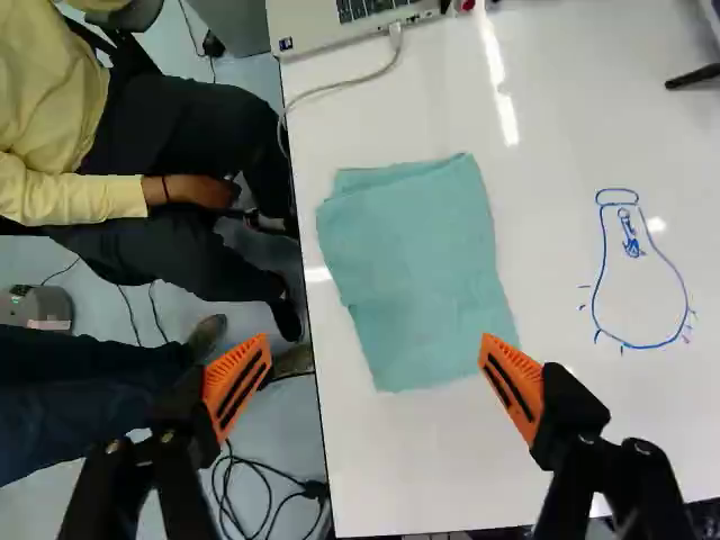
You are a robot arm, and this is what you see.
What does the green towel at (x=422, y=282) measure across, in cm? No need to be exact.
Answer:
Around 17 centimetres, I'd say.
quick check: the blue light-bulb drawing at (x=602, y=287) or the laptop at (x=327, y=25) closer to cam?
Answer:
The blue light-bulb drawing, I think.
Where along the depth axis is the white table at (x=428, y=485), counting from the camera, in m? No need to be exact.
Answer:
I'd say 0.27 metres.
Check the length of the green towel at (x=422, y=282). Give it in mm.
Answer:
242 millimetres end to end.
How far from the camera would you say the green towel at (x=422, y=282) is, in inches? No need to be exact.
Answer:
Its depth is about 11 inches.
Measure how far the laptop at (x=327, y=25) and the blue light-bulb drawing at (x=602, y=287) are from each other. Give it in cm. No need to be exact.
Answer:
I'd say 45 centimetres.
